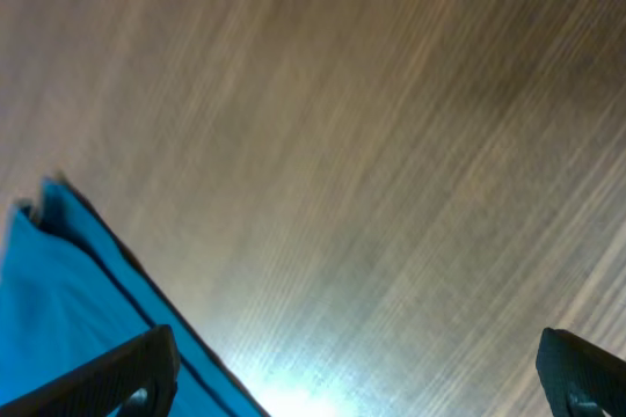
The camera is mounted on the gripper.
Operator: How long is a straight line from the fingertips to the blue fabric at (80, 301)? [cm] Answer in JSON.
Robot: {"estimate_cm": 27}
